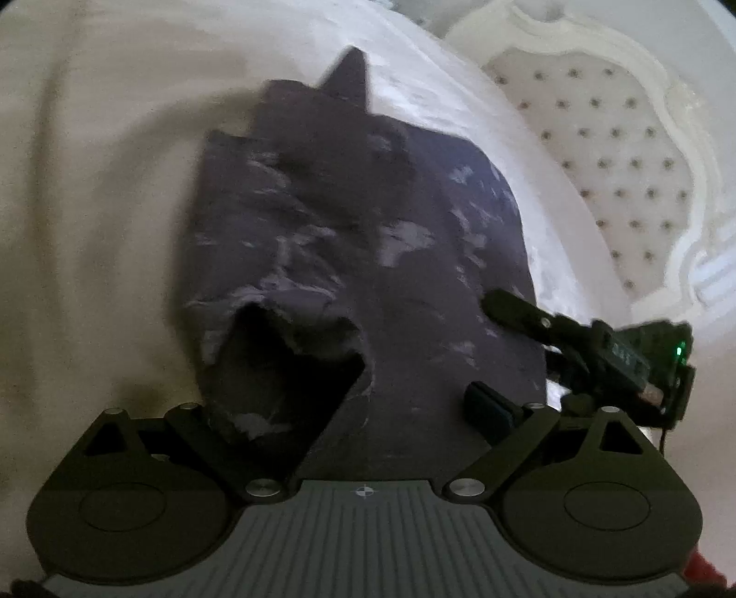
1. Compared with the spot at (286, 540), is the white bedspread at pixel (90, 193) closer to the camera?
Nope
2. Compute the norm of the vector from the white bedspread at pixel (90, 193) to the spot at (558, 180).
About 129.8 centimetres
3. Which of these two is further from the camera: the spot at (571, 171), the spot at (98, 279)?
The spot at (571, 171)
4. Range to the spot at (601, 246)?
About 108.3 centimetres
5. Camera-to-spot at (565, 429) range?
About 7.7 centimetres
